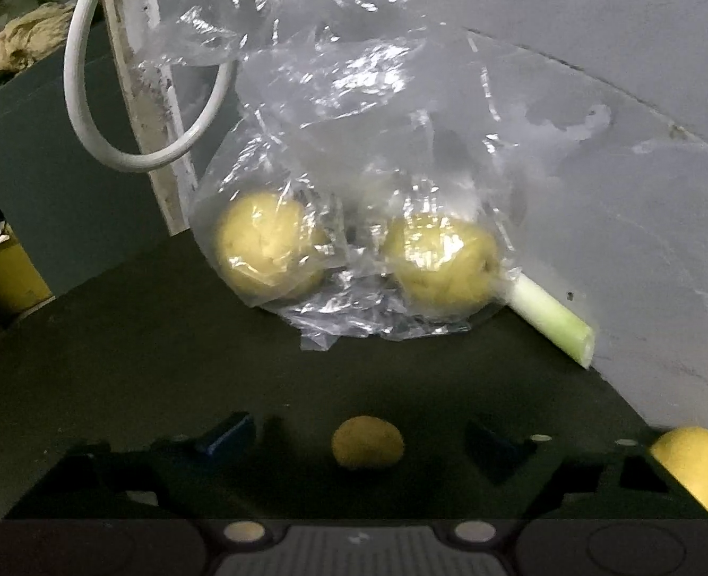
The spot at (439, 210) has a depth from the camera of 18.2 cm.
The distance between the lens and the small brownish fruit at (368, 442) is 15.0 cm.
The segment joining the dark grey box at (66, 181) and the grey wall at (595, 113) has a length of 94.0 cm.
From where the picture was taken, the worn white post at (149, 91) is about 40.2 cm away.
